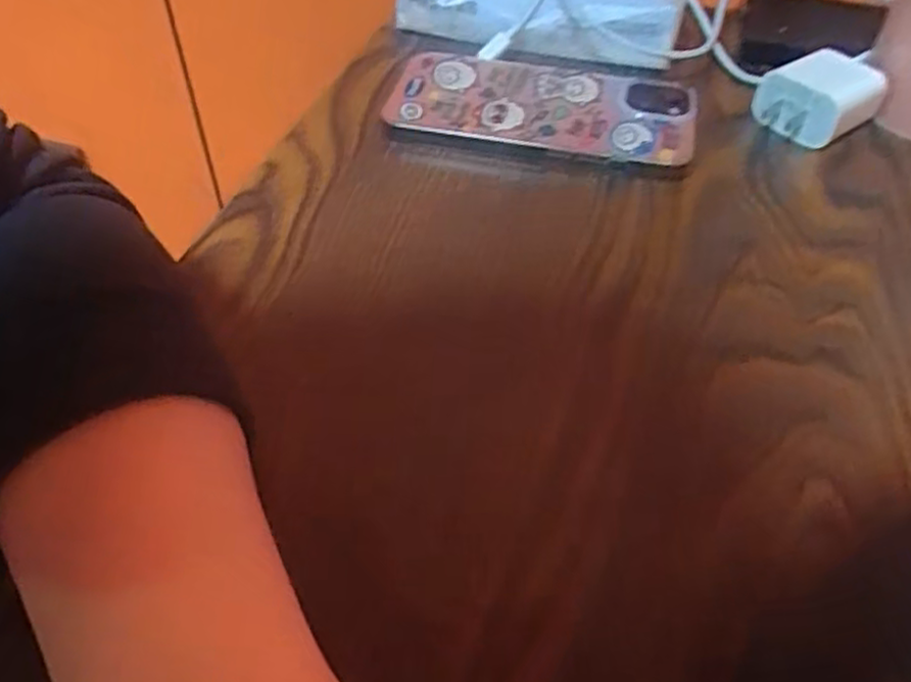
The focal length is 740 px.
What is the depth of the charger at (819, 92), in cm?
33.8
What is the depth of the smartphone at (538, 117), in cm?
34.0
